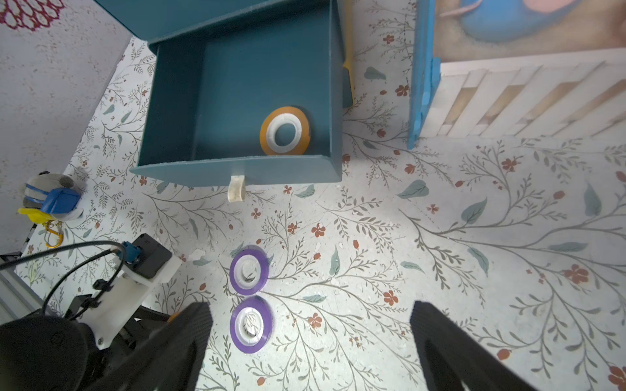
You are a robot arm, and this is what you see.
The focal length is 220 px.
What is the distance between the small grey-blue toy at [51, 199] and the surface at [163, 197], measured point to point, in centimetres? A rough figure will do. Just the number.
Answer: 22
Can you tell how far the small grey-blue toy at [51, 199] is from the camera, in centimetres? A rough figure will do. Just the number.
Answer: 39
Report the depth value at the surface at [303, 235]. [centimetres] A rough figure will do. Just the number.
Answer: 28
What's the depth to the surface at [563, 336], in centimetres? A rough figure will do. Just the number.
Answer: 19
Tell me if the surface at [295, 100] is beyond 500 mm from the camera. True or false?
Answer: false
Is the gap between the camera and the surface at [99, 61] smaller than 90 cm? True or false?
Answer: true
